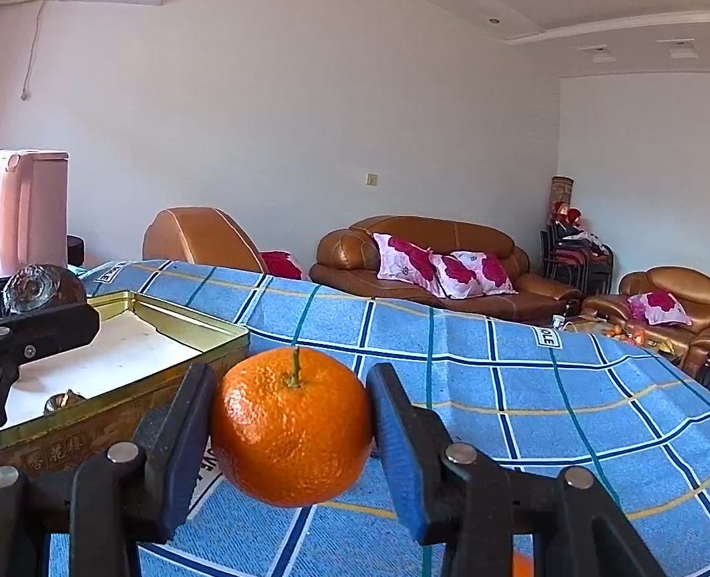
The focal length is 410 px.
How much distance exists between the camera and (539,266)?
411.1cm

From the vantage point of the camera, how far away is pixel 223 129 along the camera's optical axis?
7.915ft

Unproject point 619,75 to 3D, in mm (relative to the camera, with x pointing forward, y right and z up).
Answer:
(3334, 2973, 2172)

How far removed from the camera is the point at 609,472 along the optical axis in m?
0.272

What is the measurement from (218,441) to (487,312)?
8.727 ft

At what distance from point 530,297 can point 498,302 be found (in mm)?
464

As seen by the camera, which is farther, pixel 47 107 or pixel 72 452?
pixel 47 107

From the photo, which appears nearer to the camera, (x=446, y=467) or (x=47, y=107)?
(x=446, y=467)

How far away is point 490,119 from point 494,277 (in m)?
1.611

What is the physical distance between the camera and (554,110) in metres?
4.015

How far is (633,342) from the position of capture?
156.3cm

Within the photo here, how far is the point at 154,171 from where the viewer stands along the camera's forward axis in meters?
2.259

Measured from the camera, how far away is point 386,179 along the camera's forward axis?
3099 millimetres

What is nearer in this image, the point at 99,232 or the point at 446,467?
the point at 446,467

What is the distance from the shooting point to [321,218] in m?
2.902

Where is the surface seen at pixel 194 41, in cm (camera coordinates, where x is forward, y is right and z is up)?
(215.0, -97.7, 158.4)

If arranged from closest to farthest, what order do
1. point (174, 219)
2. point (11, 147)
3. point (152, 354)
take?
point (152, 354), point (174, 219), point (11, 147)

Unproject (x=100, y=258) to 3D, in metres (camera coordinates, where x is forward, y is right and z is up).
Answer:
(2.210, -1.572, 0.172)

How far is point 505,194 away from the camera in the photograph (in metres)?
3.796

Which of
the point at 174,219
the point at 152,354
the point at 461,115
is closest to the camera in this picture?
the point at 152,354

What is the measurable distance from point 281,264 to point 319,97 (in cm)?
132.8

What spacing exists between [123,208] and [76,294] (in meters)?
2.493

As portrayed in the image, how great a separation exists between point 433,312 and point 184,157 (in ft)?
7.583
